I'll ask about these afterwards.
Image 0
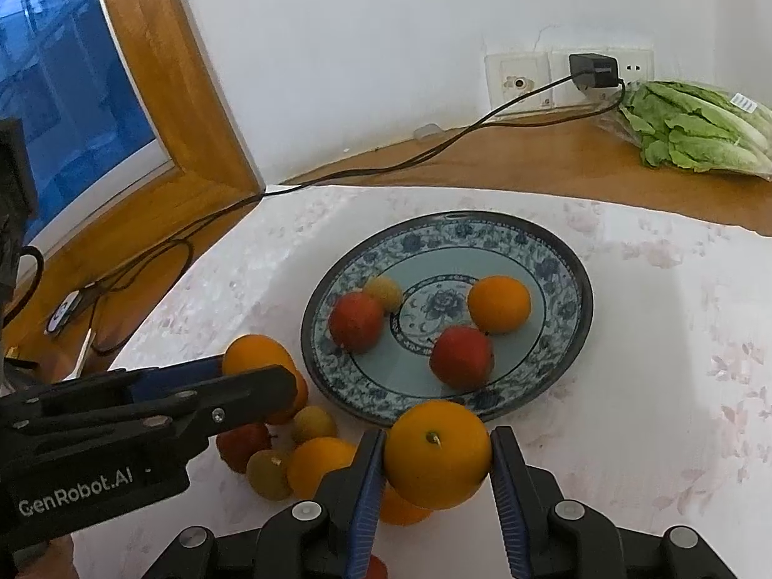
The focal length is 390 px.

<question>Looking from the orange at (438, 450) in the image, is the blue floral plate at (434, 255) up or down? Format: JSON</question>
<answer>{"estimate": "up"}</answer>
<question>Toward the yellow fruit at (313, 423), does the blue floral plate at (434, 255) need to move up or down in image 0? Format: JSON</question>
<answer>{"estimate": "down"}</answer>
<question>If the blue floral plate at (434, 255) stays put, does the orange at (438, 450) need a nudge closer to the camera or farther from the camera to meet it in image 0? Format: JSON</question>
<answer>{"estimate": "farther"}</answer>
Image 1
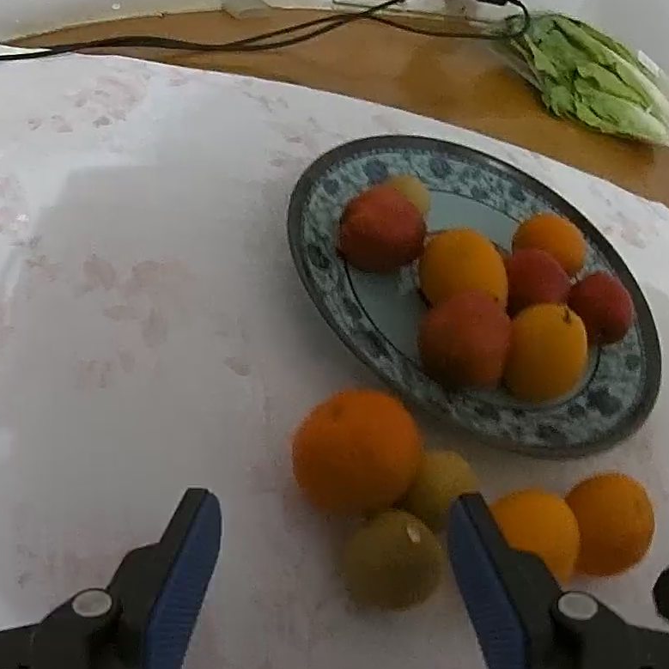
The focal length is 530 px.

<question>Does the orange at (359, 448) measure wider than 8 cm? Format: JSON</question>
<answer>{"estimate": false}</answer>
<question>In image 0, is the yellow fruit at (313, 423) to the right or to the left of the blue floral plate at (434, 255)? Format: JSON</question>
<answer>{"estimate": "left"}</answer>
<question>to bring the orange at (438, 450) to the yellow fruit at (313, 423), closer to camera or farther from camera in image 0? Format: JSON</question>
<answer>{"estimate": "farther"}</answer>
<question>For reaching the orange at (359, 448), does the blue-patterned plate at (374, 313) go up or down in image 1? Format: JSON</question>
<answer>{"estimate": "down"}</answer>
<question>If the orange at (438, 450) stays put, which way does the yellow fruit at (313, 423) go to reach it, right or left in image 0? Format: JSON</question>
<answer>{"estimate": "right"}</answer>
